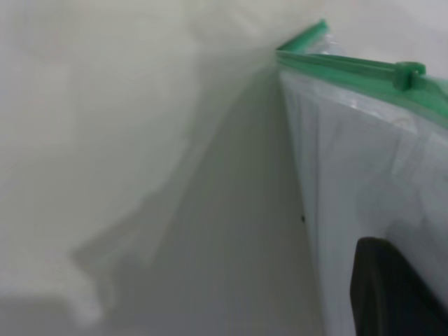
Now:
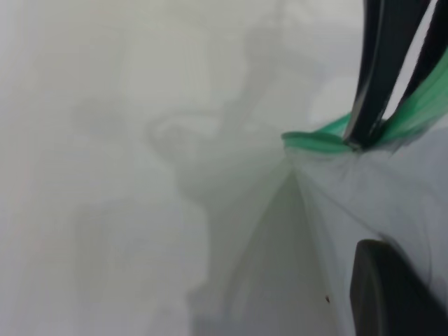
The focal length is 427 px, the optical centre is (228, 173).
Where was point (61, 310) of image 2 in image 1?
[31, 122]
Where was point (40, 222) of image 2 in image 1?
[34, 23]
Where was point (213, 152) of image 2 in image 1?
[235, 42]
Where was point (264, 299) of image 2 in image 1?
[242, 200]
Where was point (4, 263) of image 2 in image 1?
out of view
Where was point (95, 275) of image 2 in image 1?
[80, 104]
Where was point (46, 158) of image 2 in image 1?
out of view
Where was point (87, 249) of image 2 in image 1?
[79, 74]
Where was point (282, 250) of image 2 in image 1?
[272, 163]
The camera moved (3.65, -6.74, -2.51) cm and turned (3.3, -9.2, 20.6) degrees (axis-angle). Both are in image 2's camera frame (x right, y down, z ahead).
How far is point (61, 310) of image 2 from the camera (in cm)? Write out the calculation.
Match in image 1: (31, 122)
Lens distortion: small
Corrected for the turn = (31, 122) rotated by (-3.3, 9.2, -20.6) degrees = (107, 205)
Shift in y = 205 − 310 = -105 px
Pixels from centre = 205 − 173 = 32 px
Depth = (focal length × move down − pixels from centre × move ahead) / shift = (427 × (-6.74) − 32 × (-2.51)) / (-105) = (-2877.98 − (-80.32)) / (-105) = -2797.66 / (-105) = 26.6 cm
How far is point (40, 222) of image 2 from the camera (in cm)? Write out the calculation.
Match in image 1: (34, 23)
Lens distortion: small
Corrected for the turn = (34, 23) rotated by (-3.3, 9.2, -20.6) degrees = (80, 118)
Shift in y = 118 − 222 = -104 px
Pixels from centre = 118 − 173 = -55 px
Depth = (focal length × move down − pixels from centre × move ahead) / shift = (427 × (-6.74) − (-55) × (-2.51)) / (-104) = (-2877.98 − 138.05) / (-104) = -3016.03 / (-104) = 29.0 cm
